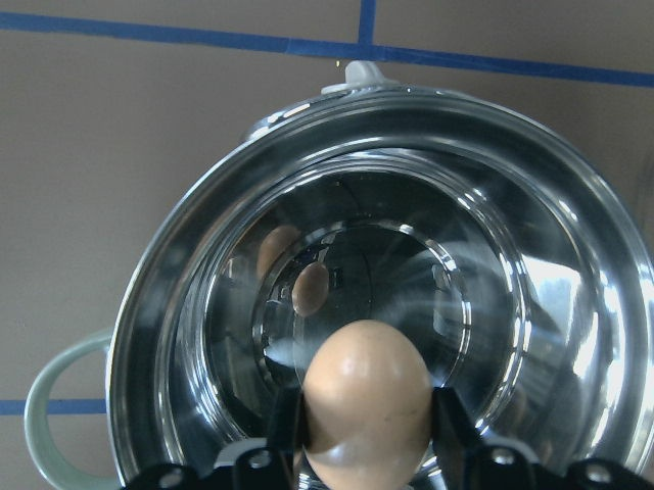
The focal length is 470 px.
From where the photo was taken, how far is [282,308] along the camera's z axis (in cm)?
28.3

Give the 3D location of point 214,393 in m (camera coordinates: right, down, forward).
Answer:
(-0.065, 0.083, 0.263)

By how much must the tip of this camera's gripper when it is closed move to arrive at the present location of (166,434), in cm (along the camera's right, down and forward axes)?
(-8.1, 2.1, 3.6)

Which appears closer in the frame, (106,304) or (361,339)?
(361,339)

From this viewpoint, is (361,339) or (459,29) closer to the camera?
(361,339)

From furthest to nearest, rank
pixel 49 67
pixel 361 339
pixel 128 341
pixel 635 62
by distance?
pixel 635 62 > pixel 49 67 > pixel 128 341 > pixel 361 339

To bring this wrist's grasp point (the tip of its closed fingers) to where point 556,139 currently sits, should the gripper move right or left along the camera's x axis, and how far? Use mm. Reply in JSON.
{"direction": "right", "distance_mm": 82}

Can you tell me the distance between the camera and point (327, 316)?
0.289m

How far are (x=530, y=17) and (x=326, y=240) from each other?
212mm

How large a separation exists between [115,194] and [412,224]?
0.608ft

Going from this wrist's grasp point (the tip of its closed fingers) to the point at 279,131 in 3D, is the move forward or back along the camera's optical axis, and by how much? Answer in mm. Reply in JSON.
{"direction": "forward", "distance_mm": 19}

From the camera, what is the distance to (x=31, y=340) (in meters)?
0.298

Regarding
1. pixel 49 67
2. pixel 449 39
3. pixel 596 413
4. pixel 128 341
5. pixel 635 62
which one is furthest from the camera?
pixel 635 62

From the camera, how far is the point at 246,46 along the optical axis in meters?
0.299

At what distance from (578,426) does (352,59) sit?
0.251 meters

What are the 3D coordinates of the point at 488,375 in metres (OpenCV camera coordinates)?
(0.098, 0.081, 0.293)

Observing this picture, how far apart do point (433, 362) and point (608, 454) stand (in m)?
0.105

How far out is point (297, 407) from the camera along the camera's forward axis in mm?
140

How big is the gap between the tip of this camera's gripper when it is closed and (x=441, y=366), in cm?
15.4

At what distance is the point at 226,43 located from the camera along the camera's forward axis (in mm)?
297

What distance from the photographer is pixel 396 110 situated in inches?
7.35

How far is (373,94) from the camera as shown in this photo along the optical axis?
0.183 meters

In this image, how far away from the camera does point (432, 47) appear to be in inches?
12.46

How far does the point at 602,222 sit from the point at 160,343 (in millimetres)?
198

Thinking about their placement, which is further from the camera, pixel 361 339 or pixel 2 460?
pixel 2 460

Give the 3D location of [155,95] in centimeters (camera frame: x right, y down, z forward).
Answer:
(-10.9, -9.3, 29.4)

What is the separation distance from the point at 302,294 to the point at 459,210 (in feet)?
0.343
